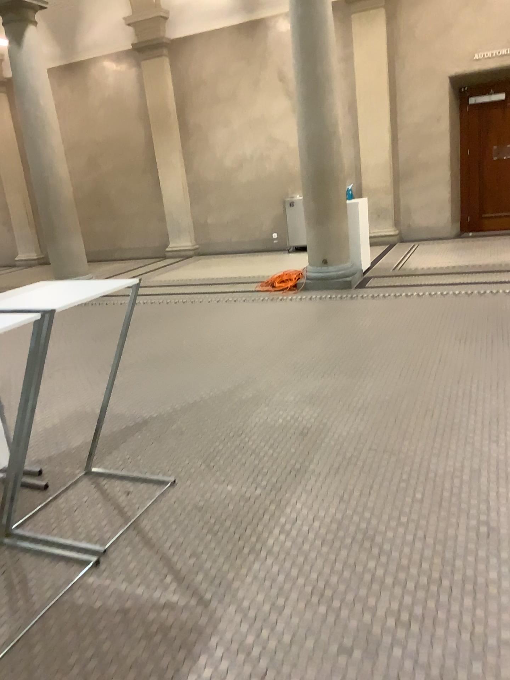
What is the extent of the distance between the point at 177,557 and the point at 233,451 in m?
0.92

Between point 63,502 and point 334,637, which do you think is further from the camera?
point 63,502

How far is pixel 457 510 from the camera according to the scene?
96.6 inches

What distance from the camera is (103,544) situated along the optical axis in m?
2.48

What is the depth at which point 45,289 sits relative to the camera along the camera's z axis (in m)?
2.44

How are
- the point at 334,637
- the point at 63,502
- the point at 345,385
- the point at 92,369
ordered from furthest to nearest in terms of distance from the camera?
the point at 92,369
the point at 345,385
the point at 63,502
the point at 334,637

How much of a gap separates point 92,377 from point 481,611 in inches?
139

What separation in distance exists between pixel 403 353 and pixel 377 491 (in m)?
2.02

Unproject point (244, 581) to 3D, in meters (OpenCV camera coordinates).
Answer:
(-0.04, 0.95, 2.16)

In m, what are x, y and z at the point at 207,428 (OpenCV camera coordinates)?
(-0.29, 0.60, 3.54)

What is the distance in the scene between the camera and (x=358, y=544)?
230cm

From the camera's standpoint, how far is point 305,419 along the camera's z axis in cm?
351

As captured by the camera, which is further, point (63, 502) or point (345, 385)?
point (345, 385)

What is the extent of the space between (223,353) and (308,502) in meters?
2.37

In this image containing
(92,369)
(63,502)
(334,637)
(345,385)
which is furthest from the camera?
(92,369)

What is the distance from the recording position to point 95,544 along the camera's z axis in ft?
8.14

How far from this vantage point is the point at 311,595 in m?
2.05

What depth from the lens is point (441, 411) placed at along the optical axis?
3.41 m

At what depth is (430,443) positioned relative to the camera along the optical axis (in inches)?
120

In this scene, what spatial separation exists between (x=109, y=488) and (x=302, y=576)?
1.23m

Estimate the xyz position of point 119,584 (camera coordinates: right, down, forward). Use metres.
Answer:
(-0.53, 0.99, 2.22)

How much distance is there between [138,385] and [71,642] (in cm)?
258

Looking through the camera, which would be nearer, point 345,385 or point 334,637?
point 334,637
